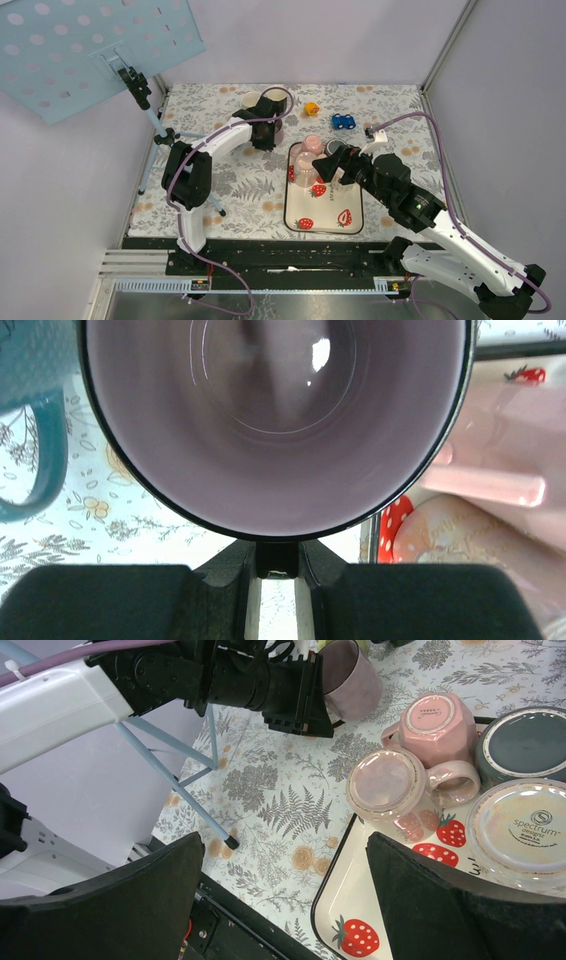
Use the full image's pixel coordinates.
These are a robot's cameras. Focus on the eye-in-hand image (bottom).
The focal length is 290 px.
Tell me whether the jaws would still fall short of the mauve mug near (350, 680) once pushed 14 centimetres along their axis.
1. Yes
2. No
1
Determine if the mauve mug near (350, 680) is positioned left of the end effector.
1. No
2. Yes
1
